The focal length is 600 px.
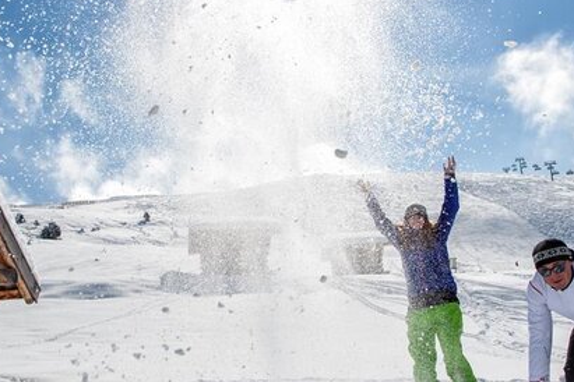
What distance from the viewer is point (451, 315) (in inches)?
230

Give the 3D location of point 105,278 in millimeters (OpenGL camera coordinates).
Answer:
(-7654, -3694, -25100)

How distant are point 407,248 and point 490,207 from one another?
6296 cm

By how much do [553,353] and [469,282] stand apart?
1300cm

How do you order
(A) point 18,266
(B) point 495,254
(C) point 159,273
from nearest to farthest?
(A) point 18,266, (C) point 159,273, (B) point 495,254

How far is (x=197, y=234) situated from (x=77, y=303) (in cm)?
1334

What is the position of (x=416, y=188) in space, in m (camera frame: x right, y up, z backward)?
(16.02, 0.21, -74.15)

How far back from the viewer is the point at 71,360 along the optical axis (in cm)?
1045

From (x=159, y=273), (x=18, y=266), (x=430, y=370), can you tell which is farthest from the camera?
(x=159, y=273)

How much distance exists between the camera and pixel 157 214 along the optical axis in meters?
70.9

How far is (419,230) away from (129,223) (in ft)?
189

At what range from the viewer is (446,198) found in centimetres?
649

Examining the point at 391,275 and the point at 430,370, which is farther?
the point at 391,275

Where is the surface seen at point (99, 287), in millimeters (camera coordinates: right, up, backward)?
(-7055, -3672, -22435)

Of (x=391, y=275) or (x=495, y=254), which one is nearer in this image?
(x=391, y=275)

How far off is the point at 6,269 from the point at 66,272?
20.6m

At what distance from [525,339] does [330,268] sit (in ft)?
73.5

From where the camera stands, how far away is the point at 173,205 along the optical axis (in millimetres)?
79242

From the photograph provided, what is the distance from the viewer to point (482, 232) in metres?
55.8

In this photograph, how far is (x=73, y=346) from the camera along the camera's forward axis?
1203 centimetres

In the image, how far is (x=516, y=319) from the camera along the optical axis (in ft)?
51.1

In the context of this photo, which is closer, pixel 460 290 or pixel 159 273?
pixel 460 290

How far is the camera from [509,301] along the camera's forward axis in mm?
18805
